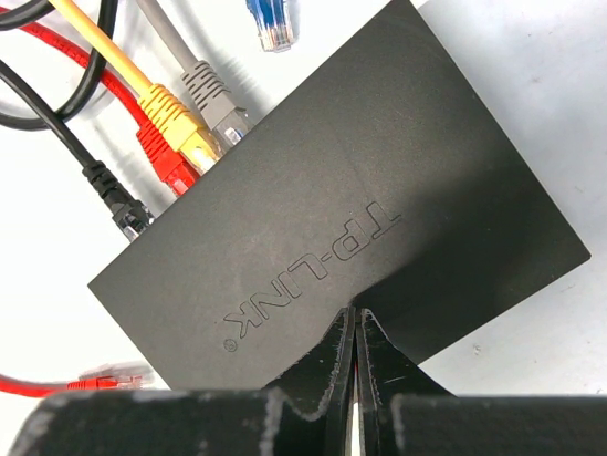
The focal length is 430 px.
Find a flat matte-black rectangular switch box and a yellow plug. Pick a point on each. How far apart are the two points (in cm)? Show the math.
Flat matte-black rectangular switch box: at (365, 177), depth ~ 14.1 cm
Yellow plug: at (176, 116), depth ~ 15.6 cm
Difference across the image ~ 7.3 cm
Depth difference = 15.6 - 14.1 = 1.5 cm
Total distance = sqrt(difference across the image**2 + depth difference**2) = sqrt(7.3**2 + 1.5**2) = 7.5 cm
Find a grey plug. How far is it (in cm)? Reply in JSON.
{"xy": [216, 100], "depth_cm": 15.5}
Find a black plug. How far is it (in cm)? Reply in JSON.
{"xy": [116, 205], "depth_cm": 17.2}
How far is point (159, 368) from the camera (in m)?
0.172
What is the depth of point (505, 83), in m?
0.150
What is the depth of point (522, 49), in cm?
14.6
